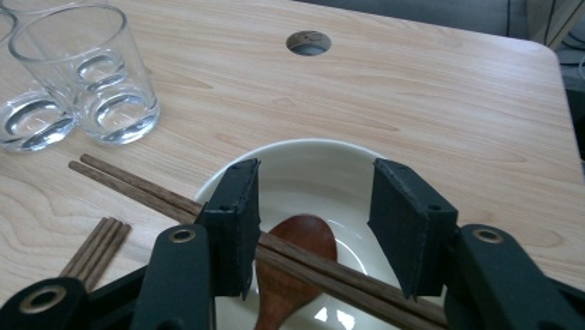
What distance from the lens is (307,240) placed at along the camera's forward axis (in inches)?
6.86

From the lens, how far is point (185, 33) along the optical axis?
35.3 centimetres

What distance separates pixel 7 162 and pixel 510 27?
1.82 metres

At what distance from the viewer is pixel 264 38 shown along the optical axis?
0.34 meters

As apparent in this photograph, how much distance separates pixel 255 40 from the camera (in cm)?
34.1

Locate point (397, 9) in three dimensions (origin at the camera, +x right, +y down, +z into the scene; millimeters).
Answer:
(519, -770, 1504)

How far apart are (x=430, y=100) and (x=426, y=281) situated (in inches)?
9.35

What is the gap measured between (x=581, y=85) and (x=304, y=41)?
4.590 feet

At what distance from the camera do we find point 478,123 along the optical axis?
0.855 feet

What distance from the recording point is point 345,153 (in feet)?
0.53

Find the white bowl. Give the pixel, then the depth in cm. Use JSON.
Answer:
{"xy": [310, 179], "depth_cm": 17.4}

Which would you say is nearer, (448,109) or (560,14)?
(448,109)

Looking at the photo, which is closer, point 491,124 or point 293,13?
point 491,124

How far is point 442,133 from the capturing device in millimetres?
255

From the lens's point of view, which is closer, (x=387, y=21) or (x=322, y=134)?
(x=322, y=134)

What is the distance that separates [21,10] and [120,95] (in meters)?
0.12

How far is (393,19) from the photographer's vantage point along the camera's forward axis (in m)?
0.36

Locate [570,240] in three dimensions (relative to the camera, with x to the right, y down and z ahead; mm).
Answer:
(179, 49, 199)
